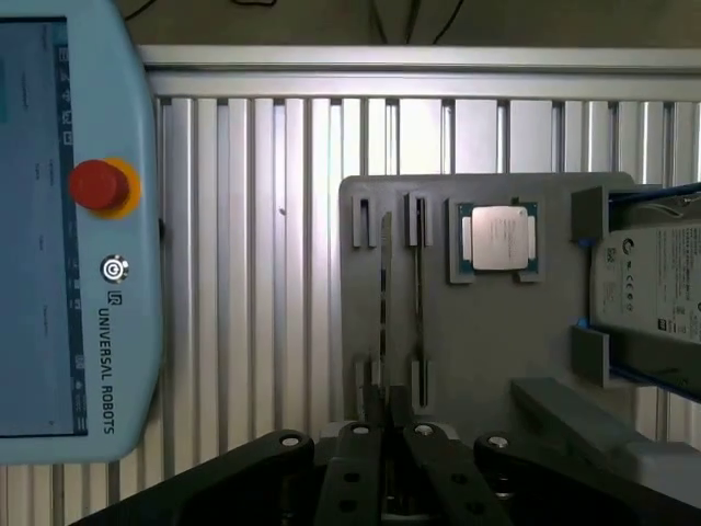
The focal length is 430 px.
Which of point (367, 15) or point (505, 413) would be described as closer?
point (505, 413)

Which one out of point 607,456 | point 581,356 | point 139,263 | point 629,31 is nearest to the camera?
point 607,456

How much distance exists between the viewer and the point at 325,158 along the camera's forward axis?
0.308m

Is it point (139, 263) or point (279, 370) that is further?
point (279, 370)

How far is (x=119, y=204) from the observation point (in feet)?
0.845

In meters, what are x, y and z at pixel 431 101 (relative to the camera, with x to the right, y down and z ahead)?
(0.058, -0.119, 0.307)

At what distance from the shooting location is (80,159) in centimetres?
26.2

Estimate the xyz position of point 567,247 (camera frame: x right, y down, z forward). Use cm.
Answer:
(15.2, -1.5, 29.8)

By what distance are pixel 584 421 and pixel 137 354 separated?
0.840 feet

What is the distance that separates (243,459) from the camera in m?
0.091

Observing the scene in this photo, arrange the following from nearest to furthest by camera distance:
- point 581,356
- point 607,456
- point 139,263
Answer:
point 607,456 < point 139,263 < point 581,356

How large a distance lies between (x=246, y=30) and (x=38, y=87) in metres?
1.060

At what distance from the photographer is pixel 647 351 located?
0.239 meters

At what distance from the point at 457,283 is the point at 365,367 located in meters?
0.084

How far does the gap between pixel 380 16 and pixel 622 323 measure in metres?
1.164

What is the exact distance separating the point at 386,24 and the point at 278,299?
110.9 cm

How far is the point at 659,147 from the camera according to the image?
0.308 metres

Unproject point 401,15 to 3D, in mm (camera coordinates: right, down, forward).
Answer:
(141, -689, 1168)

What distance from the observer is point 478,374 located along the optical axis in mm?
298

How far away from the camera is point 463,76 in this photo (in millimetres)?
308

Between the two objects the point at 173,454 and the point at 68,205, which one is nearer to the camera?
the point at 68,205

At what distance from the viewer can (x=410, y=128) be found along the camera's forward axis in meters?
0.307

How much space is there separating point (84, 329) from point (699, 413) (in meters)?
0.431
